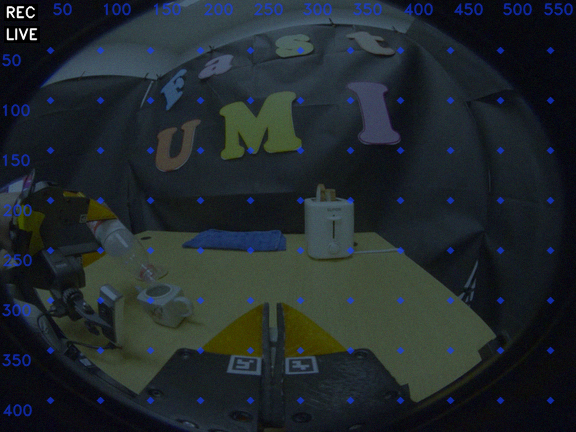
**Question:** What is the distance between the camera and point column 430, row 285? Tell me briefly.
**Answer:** Depth: 27.3 cm.

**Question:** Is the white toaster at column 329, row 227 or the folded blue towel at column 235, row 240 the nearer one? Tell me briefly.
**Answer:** Closer: the white toaster

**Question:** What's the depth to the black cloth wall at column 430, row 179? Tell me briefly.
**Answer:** Estimated at 52.0 cm.

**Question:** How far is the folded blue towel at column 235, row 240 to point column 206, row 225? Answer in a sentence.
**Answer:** That's roughly 28.4 cm.

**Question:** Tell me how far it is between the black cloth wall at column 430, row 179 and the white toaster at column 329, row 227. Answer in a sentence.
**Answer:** I'd say 44.4 cm.

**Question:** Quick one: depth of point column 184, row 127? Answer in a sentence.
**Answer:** That's 80.3 cm.

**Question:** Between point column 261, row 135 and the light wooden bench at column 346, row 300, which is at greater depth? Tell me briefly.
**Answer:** Point column 261, row 135, by depth.

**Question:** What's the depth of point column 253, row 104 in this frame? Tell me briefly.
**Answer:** Depth: 68.0 cm.

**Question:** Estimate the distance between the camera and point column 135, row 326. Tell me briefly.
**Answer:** About 16.9 cm.

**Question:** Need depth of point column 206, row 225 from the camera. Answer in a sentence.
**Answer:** I'd estimate 81.6 cm.

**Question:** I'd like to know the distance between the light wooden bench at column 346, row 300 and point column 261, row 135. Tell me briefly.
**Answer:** About 70.0 cm apart.

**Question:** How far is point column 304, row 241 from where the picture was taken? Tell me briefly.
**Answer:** 62.4 cm.

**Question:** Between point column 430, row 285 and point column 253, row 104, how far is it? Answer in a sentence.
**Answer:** I'd say 91.0 cm.

